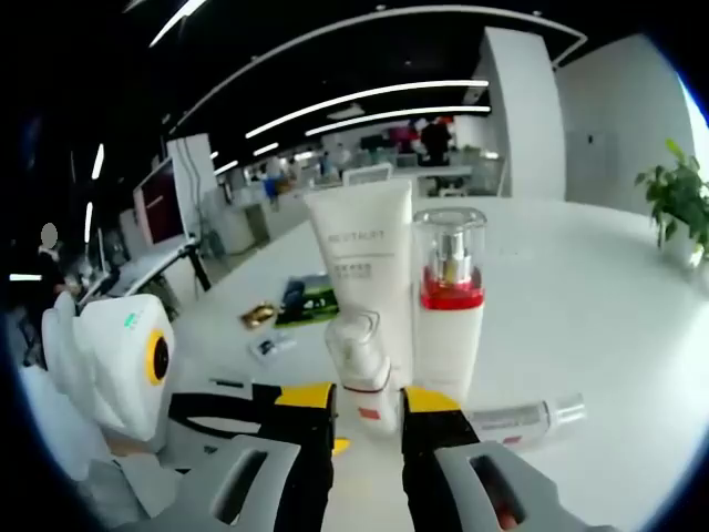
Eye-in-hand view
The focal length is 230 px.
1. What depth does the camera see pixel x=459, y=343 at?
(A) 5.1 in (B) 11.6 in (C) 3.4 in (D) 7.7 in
A
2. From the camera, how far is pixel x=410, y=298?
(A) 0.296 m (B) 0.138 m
B
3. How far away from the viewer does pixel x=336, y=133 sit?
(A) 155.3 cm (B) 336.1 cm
B
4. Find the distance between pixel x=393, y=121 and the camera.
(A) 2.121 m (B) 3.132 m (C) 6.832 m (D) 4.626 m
B
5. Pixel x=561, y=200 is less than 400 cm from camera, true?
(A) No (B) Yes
B
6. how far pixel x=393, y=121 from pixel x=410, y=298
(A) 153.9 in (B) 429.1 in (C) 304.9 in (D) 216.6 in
A
